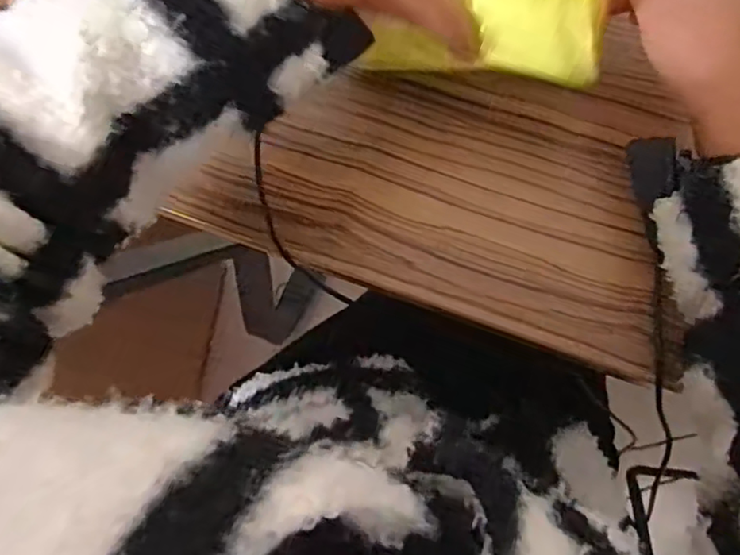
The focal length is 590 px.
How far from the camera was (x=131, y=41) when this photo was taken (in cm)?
25.8

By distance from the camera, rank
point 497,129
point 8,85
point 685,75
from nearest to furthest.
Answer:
point 8,85
point 685,75
point 497,129

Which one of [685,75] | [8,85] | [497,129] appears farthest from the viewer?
[497,129]

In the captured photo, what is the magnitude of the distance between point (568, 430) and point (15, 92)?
0.41 meters

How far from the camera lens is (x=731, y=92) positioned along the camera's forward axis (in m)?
0.29

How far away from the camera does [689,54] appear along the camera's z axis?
0.949 feet

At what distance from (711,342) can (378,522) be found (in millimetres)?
232

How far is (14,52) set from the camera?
0.26m

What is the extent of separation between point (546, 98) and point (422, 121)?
3.58 inches

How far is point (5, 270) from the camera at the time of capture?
10.70 inches

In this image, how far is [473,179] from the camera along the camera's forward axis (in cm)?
40.7

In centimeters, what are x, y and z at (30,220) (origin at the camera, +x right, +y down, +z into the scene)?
(-14.3, -2.8, 27.2)

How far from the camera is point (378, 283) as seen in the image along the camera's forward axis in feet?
1.32

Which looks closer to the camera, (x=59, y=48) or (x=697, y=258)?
(x=59, y=48)

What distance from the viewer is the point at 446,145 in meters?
0.41

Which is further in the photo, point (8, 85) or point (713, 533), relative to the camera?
point (713, 533)

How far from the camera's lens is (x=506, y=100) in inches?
15.87

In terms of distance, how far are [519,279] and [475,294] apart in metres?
0.03

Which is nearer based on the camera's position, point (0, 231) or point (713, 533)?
point (0, 231)

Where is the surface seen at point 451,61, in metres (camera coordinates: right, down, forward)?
(0.055, -0.144, 0.370)

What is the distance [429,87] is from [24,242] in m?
0.26

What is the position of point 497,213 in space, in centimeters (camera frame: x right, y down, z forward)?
(9.1, -4.6, 40.1)

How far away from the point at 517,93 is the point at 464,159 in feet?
0.20
